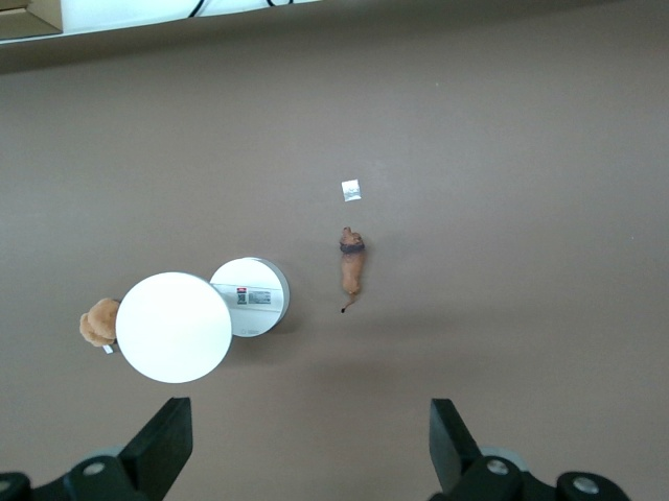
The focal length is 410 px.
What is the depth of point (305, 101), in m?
0.605
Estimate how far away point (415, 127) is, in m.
0.589
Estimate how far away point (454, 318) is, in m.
0.598
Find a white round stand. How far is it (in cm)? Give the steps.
Position in the image: (172, 318)
Endpoints: (116, 327), (230, 327)
Size in pixels = 230 - 116 = 114 px
True size ≈ 11.8 cm
Distance from the camera = focal length · true size / size in pixels = 410 · 11.8 / 114 = 42.4 cm
